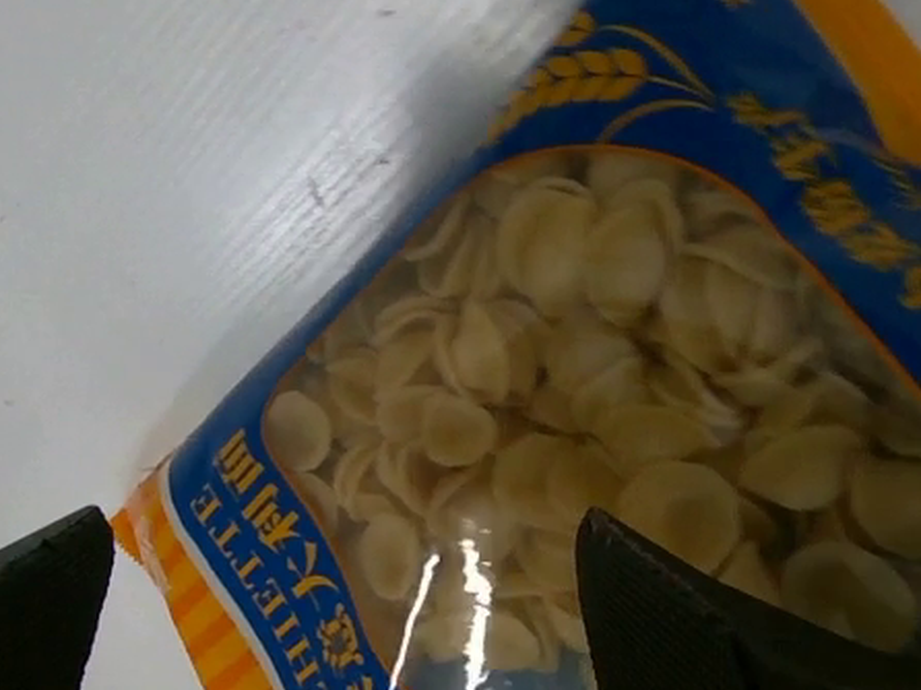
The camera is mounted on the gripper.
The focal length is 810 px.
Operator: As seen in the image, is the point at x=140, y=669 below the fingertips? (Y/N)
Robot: Y.
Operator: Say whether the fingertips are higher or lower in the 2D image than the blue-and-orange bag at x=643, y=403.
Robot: Lower.
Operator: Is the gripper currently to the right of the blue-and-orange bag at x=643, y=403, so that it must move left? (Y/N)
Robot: N.
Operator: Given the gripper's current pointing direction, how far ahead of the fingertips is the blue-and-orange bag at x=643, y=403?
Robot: 20 mm.
